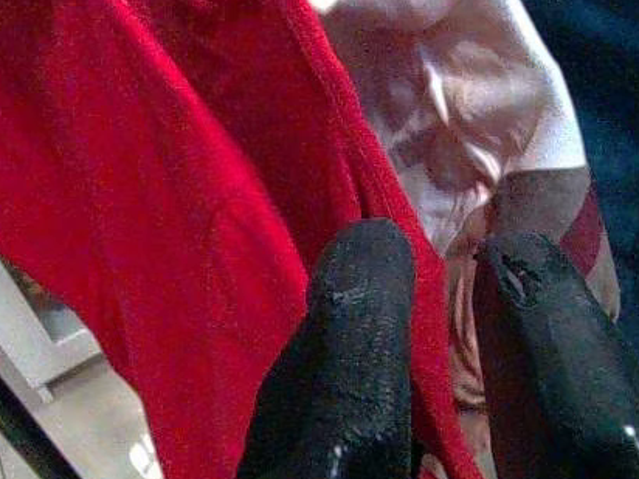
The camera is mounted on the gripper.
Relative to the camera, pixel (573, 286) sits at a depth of 7.4 cm.
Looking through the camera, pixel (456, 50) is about 21.1 cm away.
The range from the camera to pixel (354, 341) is 6.9 cm.
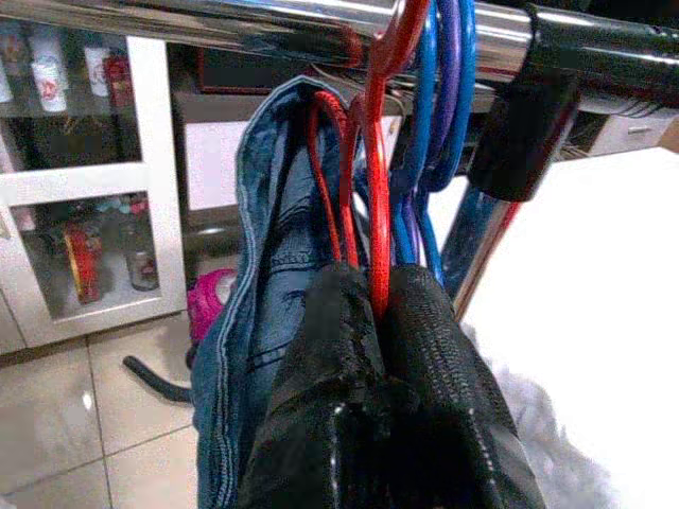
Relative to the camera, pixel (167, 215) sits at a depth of 94.2 cm.
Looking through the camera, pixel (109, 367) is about 100.6 cm away.
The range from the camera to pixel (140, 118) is 79.7 cm.
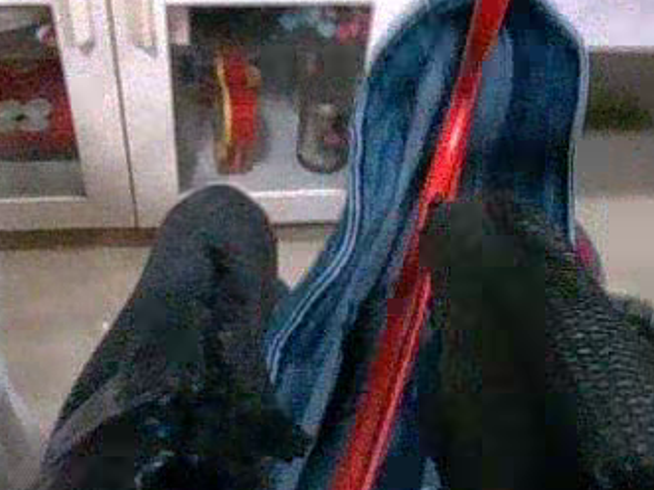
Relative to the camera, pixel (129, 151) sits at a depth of 101.8 cm.
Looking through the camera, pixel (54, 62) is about 94.9 cm away.
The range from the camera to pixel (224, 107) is 104.9 cm.
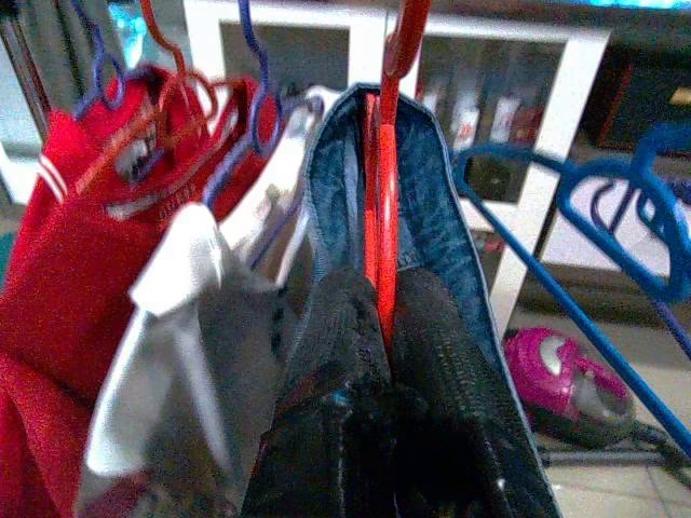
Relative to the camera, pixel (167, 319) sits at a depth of 20.1 cm.
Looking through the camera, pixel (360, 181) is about 14.7 cm away.
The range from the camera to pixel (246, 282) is 23.4 cm.
